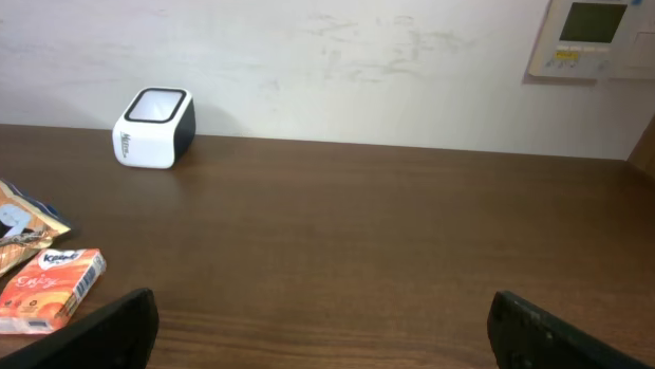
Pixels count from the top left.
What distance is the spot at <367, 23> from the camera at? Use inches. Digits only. 21.2
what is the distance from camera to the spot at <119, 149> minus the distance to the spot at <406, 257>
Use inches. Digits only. 4.7
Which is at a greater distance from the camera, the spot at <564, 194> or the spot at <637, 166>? spot at <637, 166>
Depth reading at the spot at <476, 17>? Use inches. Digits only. 21.0
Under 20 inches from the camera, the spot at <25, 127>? no
